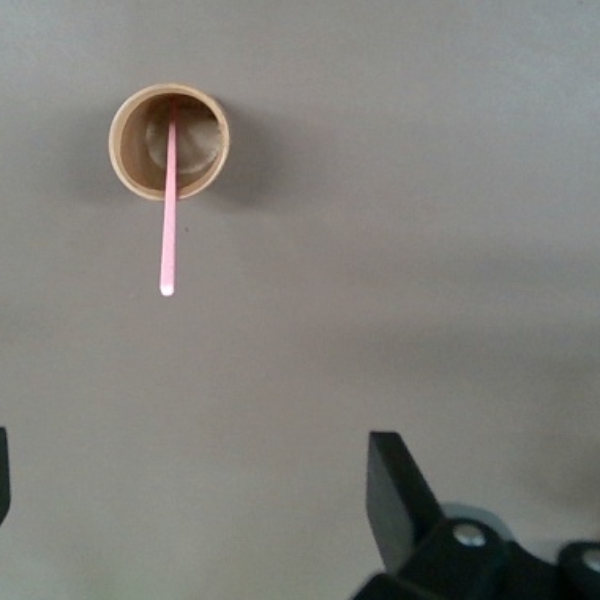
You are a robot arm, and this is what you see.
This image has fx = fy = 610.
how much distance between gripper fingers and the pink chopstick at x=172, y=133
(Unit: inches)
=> 13.8 inches.
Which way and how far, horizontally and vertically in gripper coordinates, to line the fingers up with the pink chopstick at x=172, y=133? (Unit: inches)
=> Left by 1.4 inches / up by 3.7 inches.
